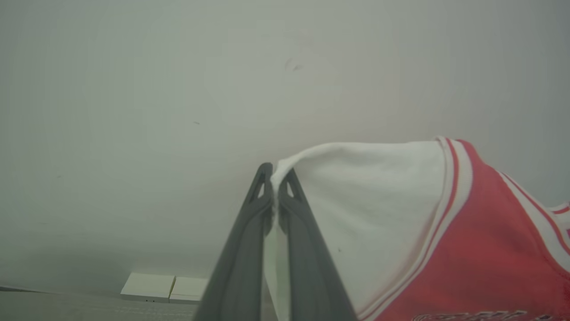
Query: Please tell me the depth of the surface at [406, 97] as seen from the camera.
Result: ~287 millimeters
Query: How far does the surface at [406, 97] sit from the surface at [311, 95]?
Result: ~128 millimeters
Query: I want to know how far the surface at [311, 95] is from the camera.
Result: ~284 millimeters
